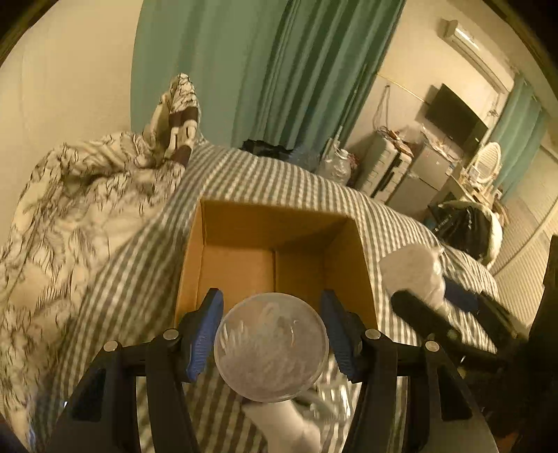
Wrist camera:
**The surface at x=394, y=183 is how far from the camera?
1. 157.4 centimetres
2. 83.4 centimetres
3. 297.2 centimetres**
1

**Is the surface at x=231, y=164 less than 100 centimetres away from where the picture was taken?
1. No
2. Yes**
2

**Based on this photo, what's the distance between the surface at x=164, y=75 and the surface at x=263, y=67?
1. 58.1 centimetres
2. 125.5 centimetres**
2

